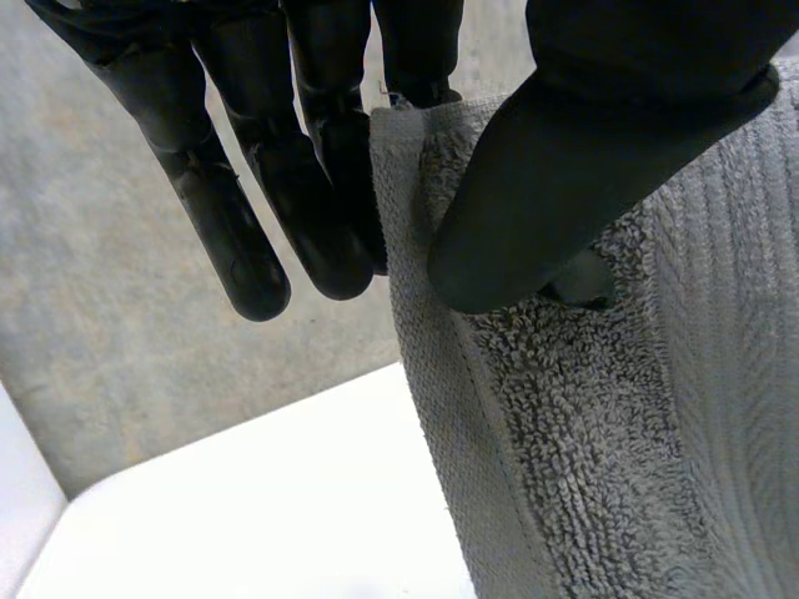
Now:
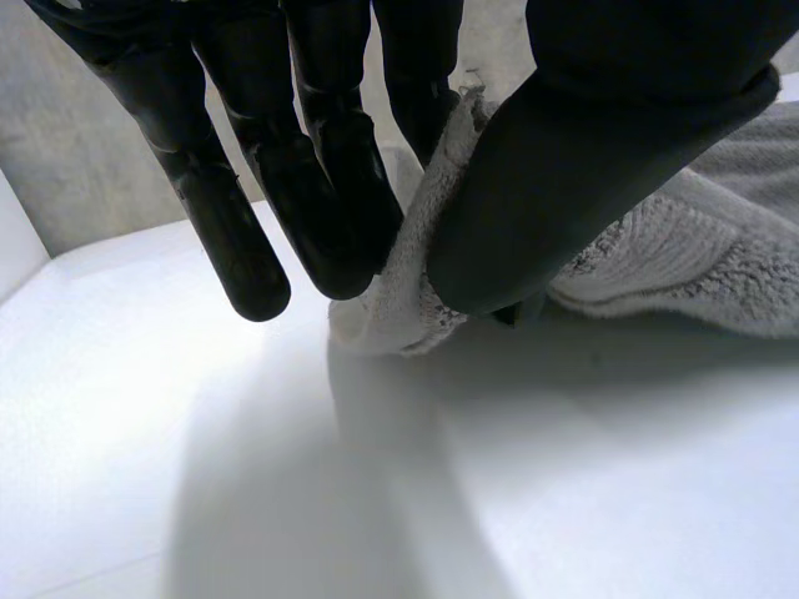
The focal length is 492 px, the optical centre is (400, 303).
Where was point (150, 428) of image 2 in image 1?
out of view
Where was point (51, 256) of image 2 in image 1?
[69, 498]
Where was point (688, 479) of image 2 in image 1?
out of view
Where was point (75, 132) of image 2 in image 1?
[96, 373]
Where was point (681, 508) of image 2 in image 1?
out of view
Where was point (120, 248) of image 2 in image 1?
[140, 484]
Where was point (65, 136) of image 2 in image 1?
[86, 378]
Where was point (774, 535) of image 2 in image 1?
out of view
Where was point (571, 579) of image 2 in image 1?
out of view
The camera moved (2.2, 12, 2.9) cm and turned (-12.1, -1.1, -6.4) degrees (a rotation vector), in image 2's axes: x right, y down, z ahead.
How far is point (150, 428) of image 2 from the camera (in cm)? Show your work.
Match in image 1: out of view, so can't triangulate
Estimated depth ≈ 27.3 cm
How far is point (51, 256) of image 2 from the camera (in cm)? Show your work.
Match in image 1: (69, 498)
Lens distortion: small
Corrected for the turn = (69, 498) rotated by (12.1, 1.1, 6.4) degrees = (86, 350)
Disparity in y = 350 − 256 = 94 px
Pixels from centre = 350 − 303 = 47 px
Depth = (focal length × move down − pixels from centre × move ahead) / disparity = (492 × 12 − 47 × 2.9) / 94 = (5904 − 136.3) / 94 = 5767.7 / 94 = 61.4 cm
